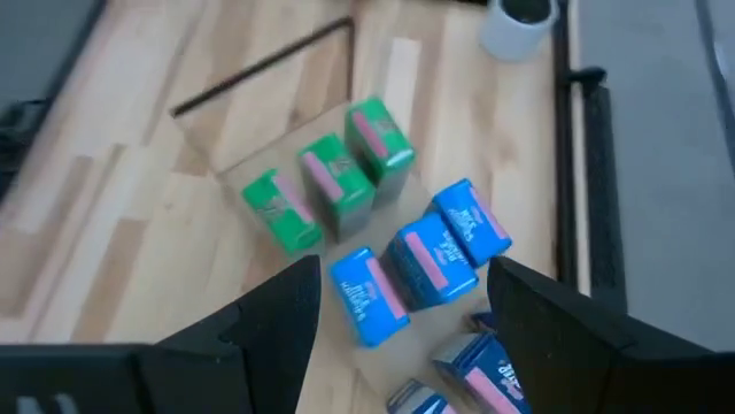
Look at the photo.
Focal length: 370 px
- depth at the spot at pixel <238, 41> (cm): 57
- lens-to-spot at pixel <647, 133> distance (cm): 59
- true distance the spot at pixel <335, 167> to the spot at pixel <530, 207> (cm): 32
- distance camera to the spot at pixel <635, 280> (cm): 51
- viewer distance to the spot at pixel <530, 207> (cm): 52
